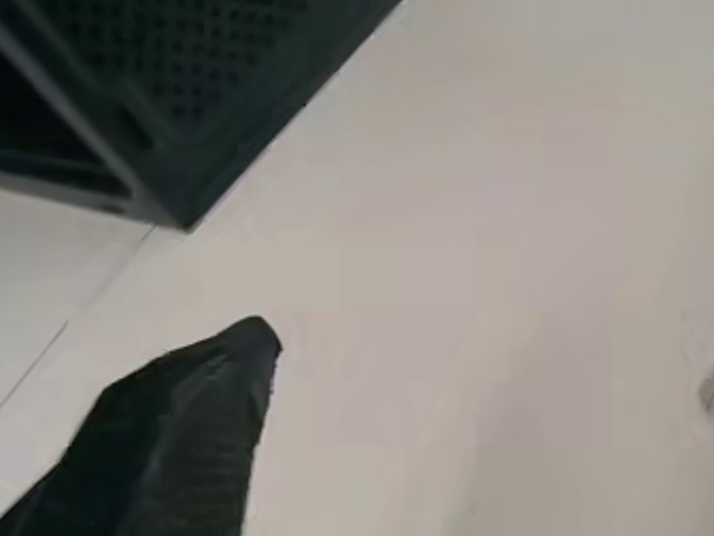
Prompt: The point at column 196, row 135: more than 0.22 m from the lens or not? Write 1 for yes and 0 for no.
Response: 1

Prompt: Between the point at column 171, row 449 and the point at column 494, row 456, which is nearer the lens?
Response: the point at column 171, row 449

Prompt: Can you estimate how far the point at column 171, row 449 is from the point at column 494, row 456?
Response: ~0.114 m

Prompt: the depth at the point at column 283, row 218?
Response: ~0.291 m

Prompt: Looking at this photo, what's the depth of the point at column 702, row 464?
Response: ~0.149 m

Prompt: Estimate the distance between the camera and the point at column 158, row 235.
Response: ~0.325 m

